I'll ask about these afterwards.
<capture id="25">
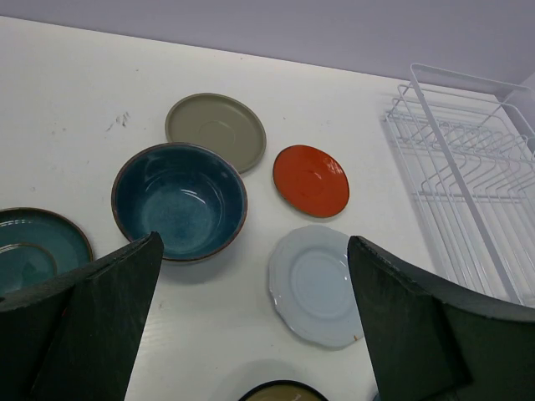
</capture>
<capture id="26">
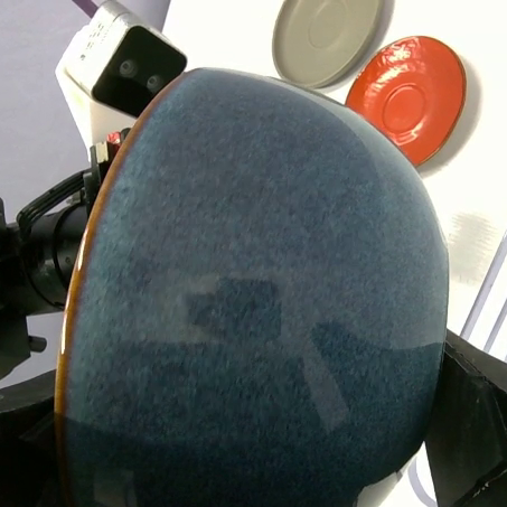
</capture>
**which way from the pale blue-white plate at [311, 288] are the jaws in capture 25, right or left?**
Left

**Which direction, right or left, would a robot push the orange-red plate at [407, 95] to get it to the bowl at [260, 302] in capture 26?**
Left

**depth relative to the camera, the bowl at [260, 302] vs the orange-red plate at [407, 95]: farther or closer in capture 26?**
Closer

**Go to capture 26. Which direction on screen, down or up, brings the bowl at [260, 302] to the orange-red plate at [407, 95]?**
Up

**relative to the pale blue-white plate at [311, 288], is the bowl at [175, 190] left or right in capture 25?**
Left

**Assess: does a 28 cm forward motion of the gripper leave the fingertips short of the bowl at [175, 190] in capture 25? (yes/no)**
No

